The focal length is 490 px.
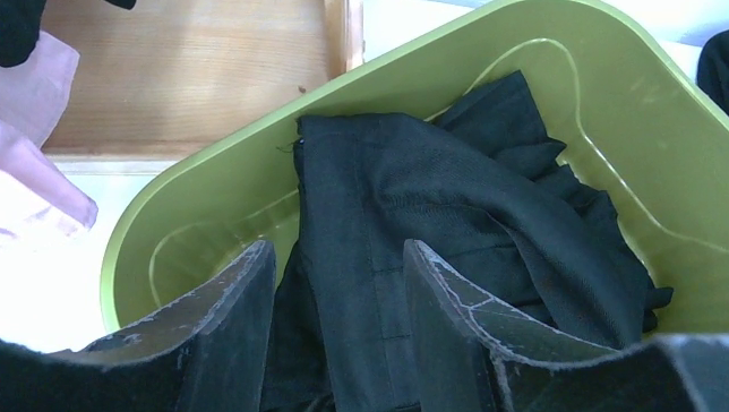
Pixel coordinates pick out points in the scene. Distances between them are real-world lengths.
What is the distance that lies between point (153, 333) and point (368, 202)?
22.7 cm

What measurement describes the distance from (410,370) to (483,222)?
10.1 centimetres

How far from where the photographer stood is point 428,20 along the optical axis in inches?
20.75

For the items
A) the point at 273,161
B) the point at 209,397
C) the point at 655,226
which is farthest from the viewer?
the point at 655,226

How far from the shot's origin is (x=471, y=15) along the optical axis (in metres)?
0.328

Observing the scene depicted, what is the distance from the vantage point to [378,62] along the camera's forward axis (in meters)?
0.311

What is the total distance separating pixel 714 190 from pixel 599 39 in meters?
0.128

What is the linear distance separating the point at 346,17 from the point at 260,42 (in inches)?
5.72

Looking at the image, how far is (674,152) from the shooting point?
349 mm

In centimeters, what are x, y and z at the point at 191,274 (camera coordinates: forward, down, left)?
(36.1, 5.1, 12.9)

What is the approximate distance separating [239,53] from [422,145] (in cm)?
27.8

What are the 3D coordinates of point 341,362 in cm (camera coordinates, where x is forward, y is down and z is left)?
(28.4, 9.0, 1.4)

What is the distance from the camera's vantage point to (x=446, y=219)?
311 millimetres

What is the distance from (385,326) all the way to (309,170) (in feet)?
0.338

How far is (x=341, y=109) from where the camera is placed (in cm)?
32.6

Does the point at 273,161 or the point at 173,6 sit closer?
the point at 273,161

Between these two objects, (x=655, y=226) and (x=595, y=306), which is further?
(x=655, y=226)

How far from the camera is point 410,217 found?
0.308m

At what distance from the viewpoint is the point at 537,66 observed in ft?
1.284

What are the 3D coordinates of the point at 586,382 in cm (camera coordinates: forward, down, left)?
(4.4, 1.5, -1.9)

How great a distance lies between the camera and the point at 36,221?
203mm

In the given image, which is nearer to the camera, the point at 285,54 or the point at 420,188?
the point at 420,188

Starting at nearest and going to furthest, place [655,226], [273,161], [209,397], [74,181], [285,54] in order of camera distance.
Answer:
1. [209,397]
2. [273,161]
3. [655,226]
4. [74,181]
5. [285,54]
